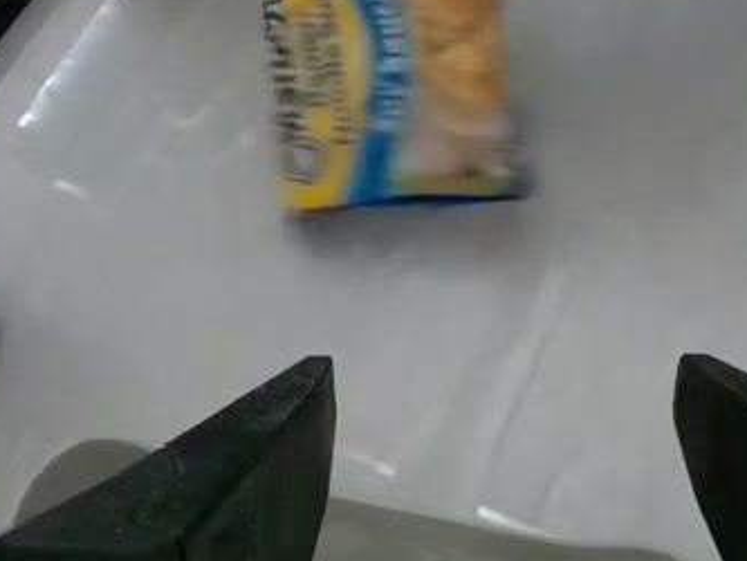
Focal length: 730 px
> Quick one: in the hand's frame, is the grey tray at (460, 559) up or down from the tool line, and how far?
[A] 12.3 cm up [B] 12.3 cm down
B
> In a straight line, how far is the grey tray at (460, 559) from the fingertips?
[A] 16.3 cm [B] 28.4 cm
A
